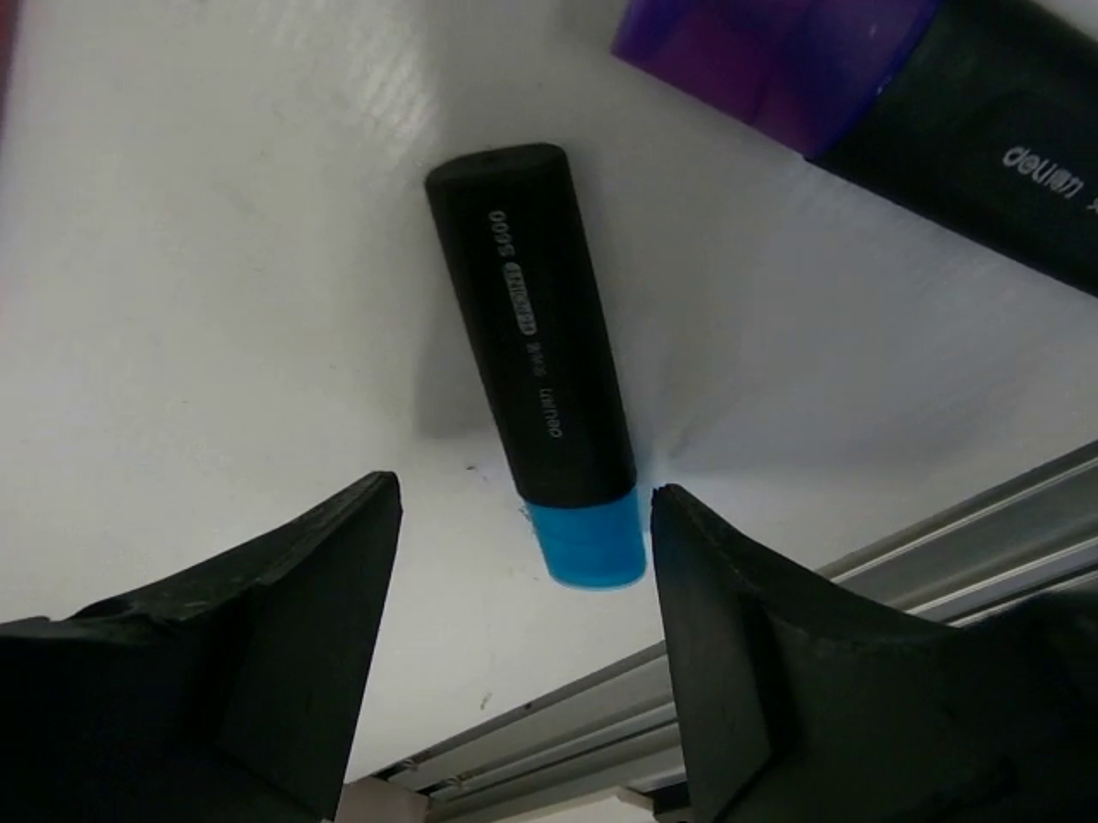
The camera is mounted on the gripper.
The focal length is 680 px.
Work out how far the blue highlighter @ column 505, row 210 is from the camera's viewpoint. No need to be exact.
4 in

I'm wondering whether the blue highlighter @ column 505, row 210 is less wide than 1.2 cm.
no

